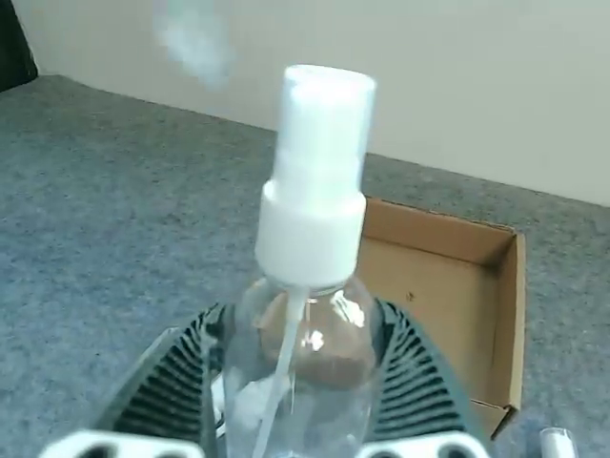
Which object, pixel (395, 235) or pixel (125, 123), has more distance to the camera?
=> Pixel (125, 123)
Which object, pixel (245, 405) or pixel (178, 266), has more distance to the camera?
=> Pixel (178, 266)
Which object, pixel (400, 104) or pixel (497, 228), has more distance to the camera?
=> Pixel (400, 104)
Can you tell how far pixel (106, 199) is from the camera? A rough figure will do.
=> 43 centimeters
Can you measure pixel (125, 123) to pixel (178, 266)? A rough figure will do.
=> 29 centimeters
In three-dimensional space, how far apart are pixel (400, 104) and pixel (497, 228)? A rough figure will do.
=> 19 centimeters
